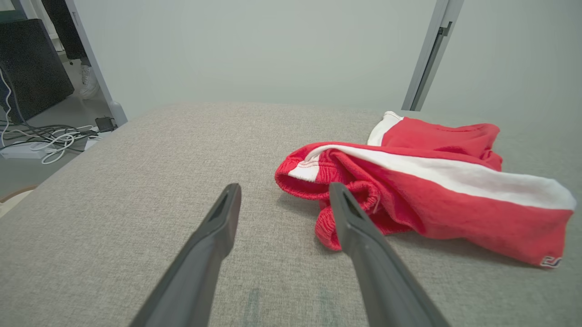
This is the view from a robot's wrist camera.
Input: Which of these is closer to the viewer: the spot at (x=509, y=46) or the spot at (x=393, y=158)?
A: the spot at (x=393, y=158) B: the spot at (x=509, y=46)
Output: A
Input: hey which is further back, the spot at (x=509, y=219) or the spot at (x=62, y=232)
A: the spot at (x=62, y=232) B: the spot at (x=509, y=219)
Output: A
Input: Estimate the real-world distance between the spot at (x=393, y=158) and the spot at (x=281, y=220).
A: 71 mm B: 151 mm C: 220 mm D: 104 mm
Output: D
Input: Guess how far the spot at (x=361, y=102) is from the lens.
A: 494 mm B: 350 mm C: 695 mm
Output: C
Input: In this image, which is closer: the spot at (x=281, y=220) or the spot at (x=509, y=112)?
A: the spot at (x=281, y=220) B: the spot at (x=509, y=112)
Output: A
